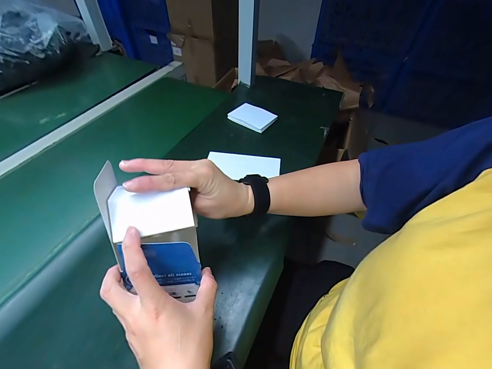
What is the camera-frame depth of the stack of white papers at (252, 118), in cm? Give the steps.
Opposite edges: (227, 114), (277, 116)
Physical size parallel to the image plane ≈ 12.8 cm
Apparent size = sqrt((277 - 227)^2 + (116 - 114)^2) = 50 px
Focal length ≈ 240 px
Depth = focal length * physical size / apparent size = 240 * 12.8 / 50 = 61.4 cm
